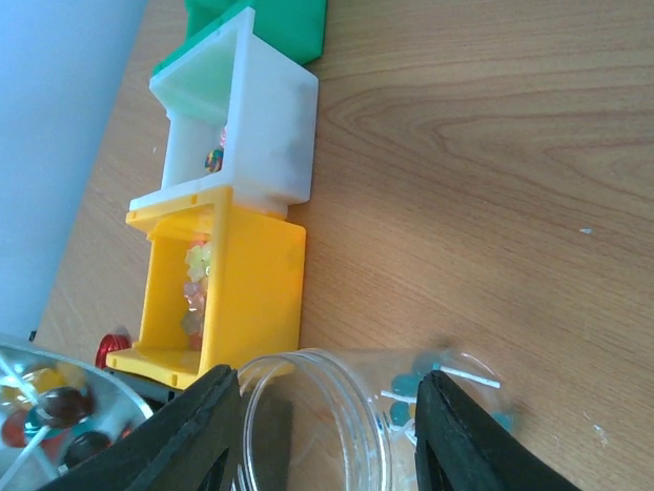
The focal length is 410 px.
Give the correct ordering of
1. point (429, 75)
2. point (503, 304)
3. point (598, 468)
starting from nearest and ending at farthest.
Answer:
point (598, 468)
point (503, 304)
point (429, 75)

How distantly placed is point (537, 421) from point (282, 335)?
154mm

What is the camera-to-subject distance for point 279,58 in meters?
0.283

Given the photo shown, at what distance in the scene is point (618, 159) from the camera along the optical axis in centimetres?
17.8

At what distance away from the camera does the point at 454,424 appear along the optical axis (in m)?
0.067

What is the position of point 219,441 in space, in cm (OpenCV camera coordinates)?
(-2.0, 3.7, 7.8)

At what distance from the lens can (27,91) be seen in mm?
635

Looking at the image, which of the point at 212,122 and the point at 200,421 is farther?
the point at 212,122

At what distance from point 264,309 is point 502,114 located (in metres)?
0.178

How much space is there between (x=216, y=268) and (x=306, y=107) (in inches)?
5.73

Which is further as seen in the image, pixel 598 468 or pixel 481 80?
pixel 481 80

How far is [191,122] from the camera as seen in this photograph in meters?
0.389

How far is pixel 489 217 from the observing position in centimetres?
21.3

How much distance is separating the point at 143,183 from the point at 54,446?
44.5cm

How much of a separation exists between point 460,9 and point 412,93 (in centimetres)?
5.5

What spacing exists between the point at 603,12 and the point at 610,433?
19.0 cm

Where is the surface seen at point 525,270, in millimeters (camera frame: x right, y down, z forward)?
(95, 12, 196)

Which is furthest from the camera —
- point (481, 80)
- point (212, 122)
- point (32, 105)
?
point (32, 105)

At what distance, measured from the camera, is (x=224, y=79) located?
1.077 feet

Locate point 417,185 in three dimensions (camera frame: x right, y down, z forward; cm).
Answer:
(5.4, -3.6, 24.6)

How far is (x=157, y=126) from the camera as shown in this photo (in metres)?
0.528

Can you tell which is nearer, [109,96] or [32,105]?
[32,105]

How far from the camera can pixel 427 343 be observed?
223mm
